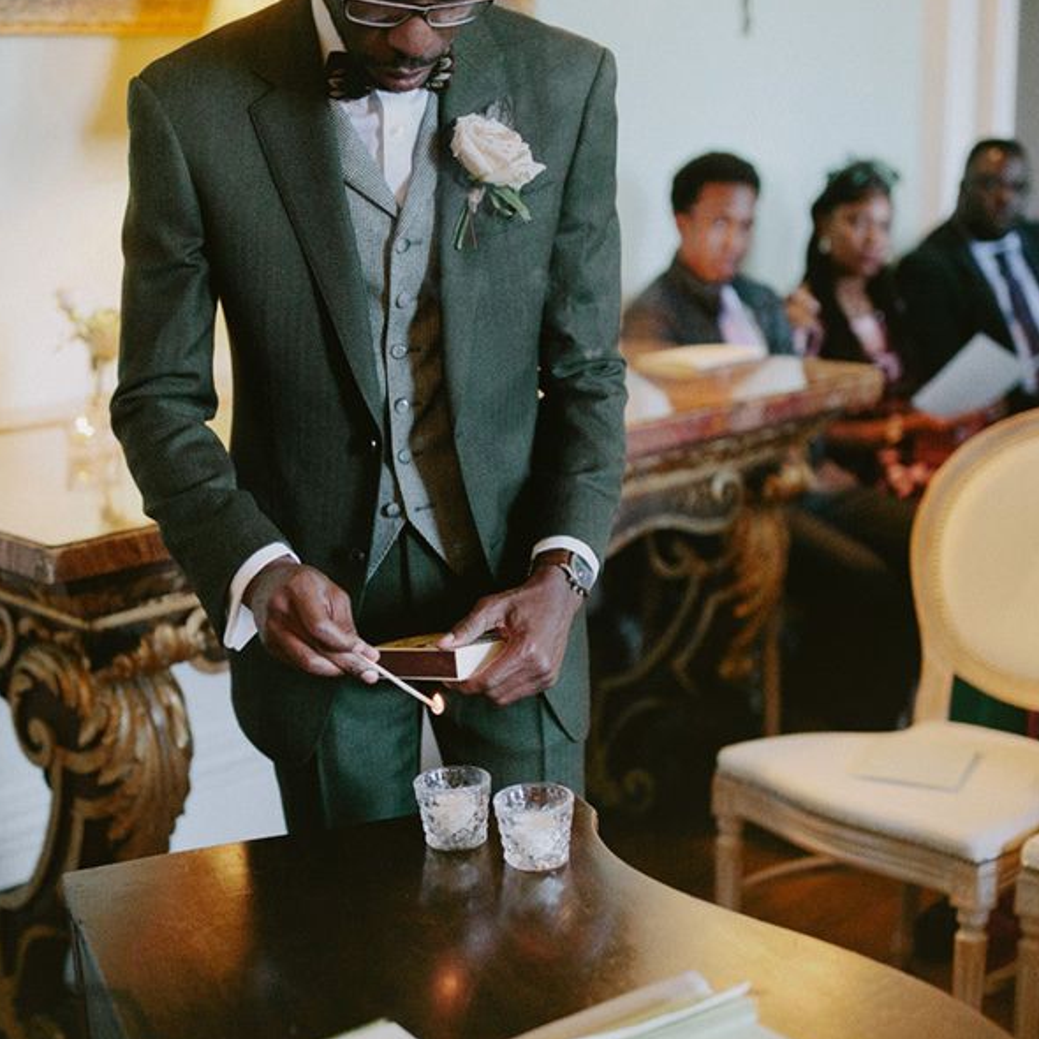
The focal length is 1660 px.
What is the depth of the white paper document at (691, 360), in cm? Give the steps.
Endpoints: (632, 367), (766, 355)
Real size ≈ 31.1 cm
Size in the image = √((766 − 632)² + (367 − 355)²) = 135 px
Distance from the camera = focal length × real size / size in the image = 1660 × 31.1 / 135 = 382.4 cm
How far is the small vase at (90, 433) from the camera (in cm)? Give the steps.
Endpoints: (101, 365), (101, 491)
Real size ≈ 21.7 cm
Size in the image = 491 − 365 = 126 px
Distance from the camera = focal length × real size / size in the image = 1660 × 21.7 / 126 = 285.9 cm
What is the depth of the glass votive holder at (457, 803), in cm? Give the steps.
Endpoints: (453, 765), (453, 852)
Real size ≈ 9.0 cm
Size in the image = 852 − 765 = 87 px
Distance from the camera = focal length × real size / size in the image = 1660 × 9.0 / 87 = 171.7 cm
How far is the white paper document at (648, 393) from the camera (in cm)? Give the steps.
Endpoints: (629, 368), (629, 424)
Real size ≈ 11.4 cm
Size in the image = 424 − 368 = 56 px
Distance from the camera = focal length × real size / size in the image = 1660 × 11.4 / 56 = 337.9 cm
